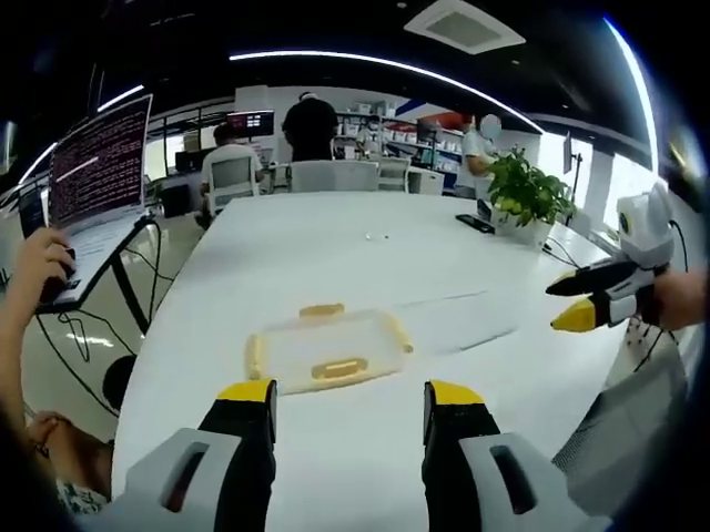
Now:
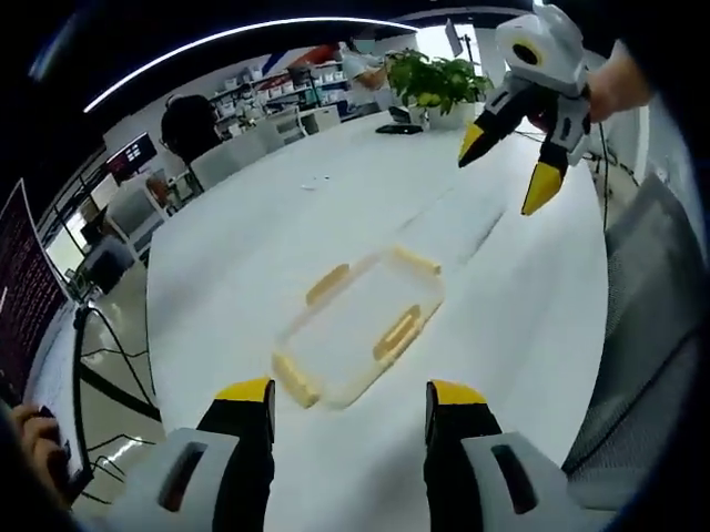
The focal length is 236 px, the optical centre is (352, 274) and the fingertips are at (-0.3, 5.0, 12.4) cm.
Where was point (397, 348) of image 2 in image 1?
[334, 380]
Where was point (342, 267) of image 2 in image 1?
[338, 306]
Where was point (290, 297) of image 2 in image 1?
[292, 306]
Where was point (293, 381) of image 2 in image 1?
[252, 357]
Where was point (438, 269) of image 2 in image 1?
[409, 349]
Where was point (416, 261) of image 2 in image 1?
[397, 332]
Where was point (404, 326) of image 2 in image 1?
[346, 367]
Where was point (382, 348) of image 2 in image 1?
[320, 372]
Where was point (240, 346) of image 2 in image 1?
[236, 317]
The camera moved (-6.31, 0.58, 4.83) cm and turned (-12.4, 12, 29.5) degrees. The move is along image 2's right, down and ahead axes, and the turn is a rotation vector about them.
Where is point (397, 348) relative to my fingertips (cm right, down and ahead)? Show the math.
Match in image 1: (334, 380)
Lens distortion: small
Corrected for the turn = (334, 380) rotated by (12.4, -12, -29.5) degrees = (328, 334)
Shift in x = 328 - 397 = -69 px
Pixels from centre = 328 - 352 = -24 px
Depth = (focal length * move right - pixels from centre * move ahead) / shift = (236 * (-6.31) - (-24) * 4.83) / (-69) = (-1489.16 - (-115.92)) / (-69) = -1373.24 / (-69) = 19.9 cm
Right of the camera ~ 4.0 cm
Down from the camera ~ 6.6 cm
Offset = (right, down, depth) - fingertips = (4.0, 6.6, 19.9) - (-0.3, 5.0, 12.4) = (4.3, 1.6, 7.5) cm
Between the fingers? no
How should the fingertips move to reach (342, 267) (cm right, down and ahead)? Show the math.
Match in image 1: (338, 306)
Lens distortion: small
Corrected for the turn = (338, 306) rotated by (12.4, -12, -29.5) degrees = (295, 272)
Shift in x = 295 - 342 = -47 px
Pixels from centre = 295 - 352 = -57 px
Depth = (focal length * move right - pixels from centre * move ahead) / shift = (236 * (-6.31) - (-57) * 4.83) / (-47) = (-1489.16 - (-275.31)) / (-47) = -1213.85 / (-47) = 25.8 cm
Right of the camera = (x - centre x) * depth / focal length = (342 - 352) * 25.8 / 236 = -1.1 cm
Down from the camera = (y - centre y) * depth / focal length = (267 - 274) * 25.8 / 236 = -0.8 cm
Offset = (right, down, depth) - fingertips = (-1.1, -0.8, 25.8) - (-0.3, 5.0, 12.4) = (-0.8, -5.8, 13.4) cm
Between the fingers? no
